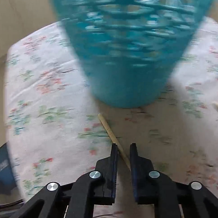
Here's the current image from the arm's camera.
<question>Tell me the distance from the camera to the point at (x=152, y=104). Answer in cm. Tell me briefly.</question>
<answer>Close to 15.9 cm.</answer>
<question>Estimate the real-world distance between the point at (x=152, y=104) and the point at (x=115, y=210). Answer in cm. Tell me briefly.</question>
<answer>About 12.5 cm.</answer>
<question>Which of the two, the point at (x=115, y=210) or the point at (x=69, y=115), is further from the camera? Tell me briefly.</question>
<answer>The point at (x=69, y=115), I'd say.</answer>
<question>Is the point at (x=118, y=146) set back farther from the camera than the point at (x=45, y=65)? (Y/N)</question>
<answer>N</answer>
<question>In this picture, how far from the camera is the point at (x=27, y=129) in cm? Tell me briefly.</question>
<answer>Estimated at 15.5 cm.</answer>
